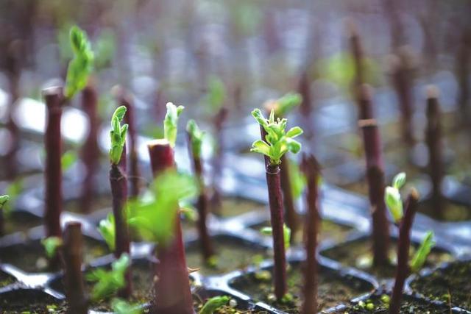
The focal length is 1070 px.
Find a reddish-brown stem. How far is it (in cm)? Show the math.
Location: (53, 160)
Endpoints: (53, 235), (54, 87)
Apparent size = sqrt((54 - 53)^2 + (235 - 87)^2) = 148 px
Actual size: about 5.9 cm
Distance = focal length * actual size / apparent size = 1070 * 5.9 / 148 = 42.7 cm
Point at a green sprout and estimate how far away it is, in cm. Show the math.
Location: (162, 206)
Endpoints: (142, 234), (184, 174)
Apparent size = sqrt((184 - 142)^2 + (234 - 174)^2) = 73 px
Actual size: about 2.2 cm
Distance = focal length * actual size / apparent size = 1070 * 2.2 / 73 = 32.2 cm
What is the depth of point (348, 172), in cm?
59.9
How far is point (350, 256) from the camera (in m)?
0.47
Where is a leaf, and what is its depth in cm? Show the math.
Location: (422, 252)
Endpoints: (413, 272), (433, 232)
Apparent size = sqrt((433 - 413)^2 + (272 - 232)^2) = 45 px
Actual size: about 1.6 cm
Distance = focal length * actual size / apparent size = 1070 * 1.6 / 45 = 38.0 cm
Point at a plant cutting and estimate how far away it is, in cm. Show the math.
Location: (273, 162)
Endpoints: (273, 110), (280, 300)
Apparent size = sqrt((280 - 273)^2 + (300 - 110)^2) = 190 px
Actual size: about 6.6 cm
Distance = focal length * actual size / apparent size = 1070 * 6.6 / 190 = 37.2 cm
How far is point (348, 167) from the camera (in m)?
0.61
